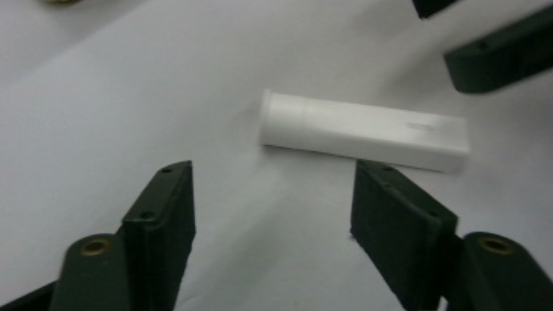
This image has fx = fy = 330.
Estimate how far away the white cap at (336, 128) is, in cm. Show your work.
Physical size: about 9.1 cm
Endpoints: (260, 118), (470, 147)
Size in the image = sqrt((470 - 260)^2 + (147 - 118)^2) = 212 px
Depth = focal length * physical size / size in the image = 330 * 9.1 / 212 = 14.2 cm
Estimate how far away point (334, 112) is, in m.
0.14
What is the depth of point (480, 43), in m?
0.11
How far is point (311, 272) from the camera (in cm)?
13.5
